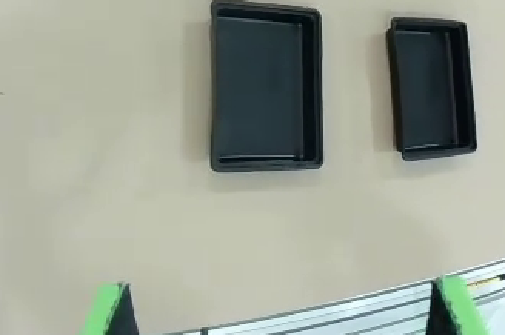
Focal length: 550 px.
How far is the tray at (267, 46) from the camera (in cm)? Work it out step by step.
True span ≈ 12.9 cm
Edge pixels: (213, 86), (321, 86)
Apparent span = 321 − 213 = 108 px
Depth = focal length × true span / apparent span = 550 × 12.9 / 108 = 65.7 cm
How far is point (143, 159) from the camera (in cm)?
58.6
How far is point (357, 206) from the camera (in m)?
0.705
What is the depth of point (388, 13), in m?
0.734
